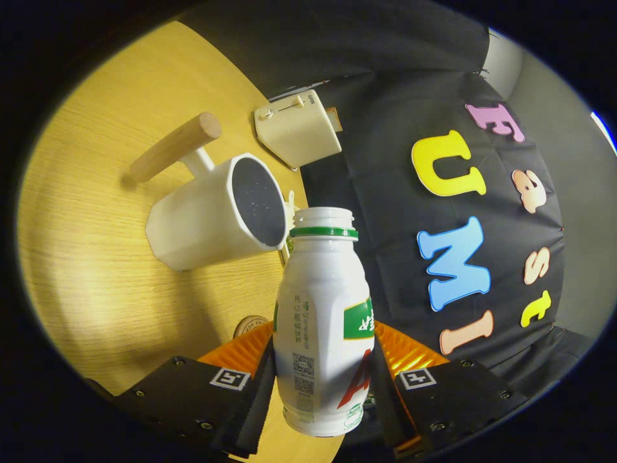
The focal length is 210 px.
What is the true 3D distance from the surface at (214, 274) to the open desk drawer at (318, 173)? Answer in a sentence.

I can't spot any open desk drawer.

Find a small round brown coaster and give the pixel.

(249, 323)

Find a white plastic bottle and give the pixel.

(321, 321)

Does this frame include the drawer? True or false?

False

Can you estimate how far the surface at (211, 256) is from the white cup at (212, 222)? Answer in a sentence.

The actual distance between the white cup at (212, 222) and the surface at (211, 256) is close to 33 mm.

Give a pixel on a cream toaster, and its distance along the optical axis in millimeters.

(297, 131), 411 mm

